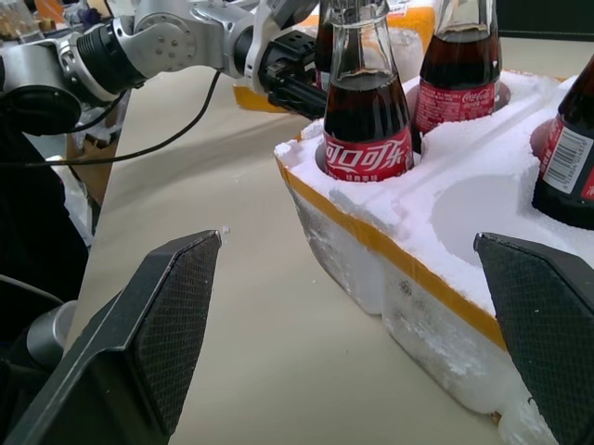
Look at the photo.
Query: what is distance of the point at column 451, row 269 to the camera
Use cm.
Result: about 15.0cm
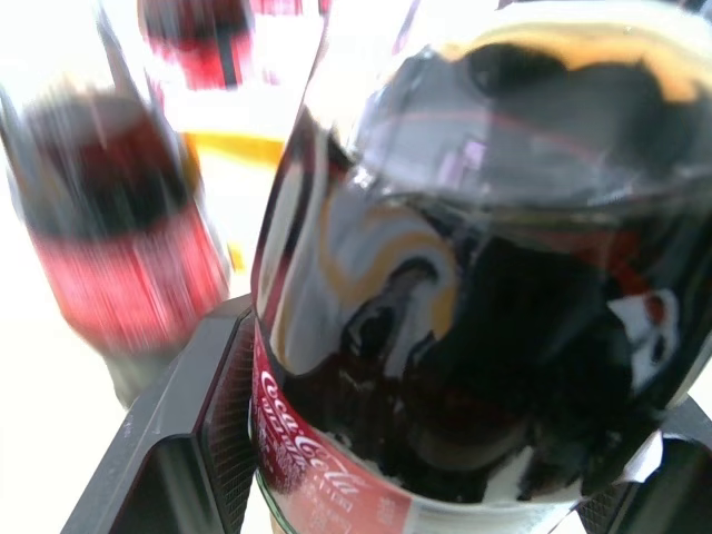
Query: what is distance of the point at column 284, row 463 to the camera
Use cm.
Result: about 6.3cm
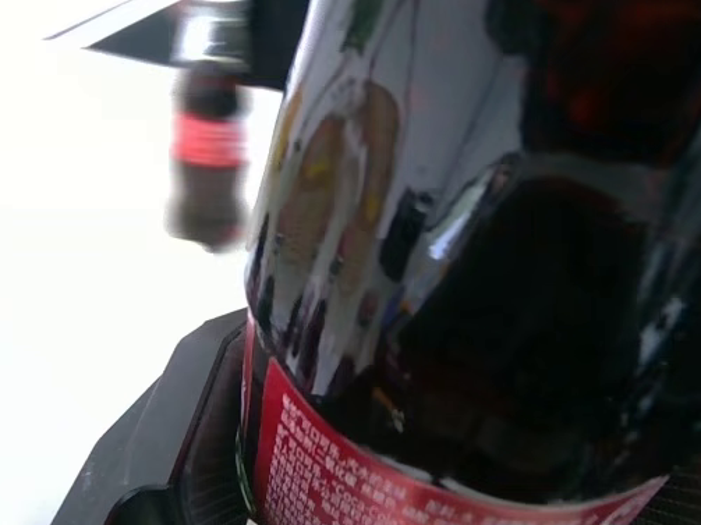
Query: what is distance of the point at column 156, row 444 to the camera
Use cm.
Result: about 6.1cm
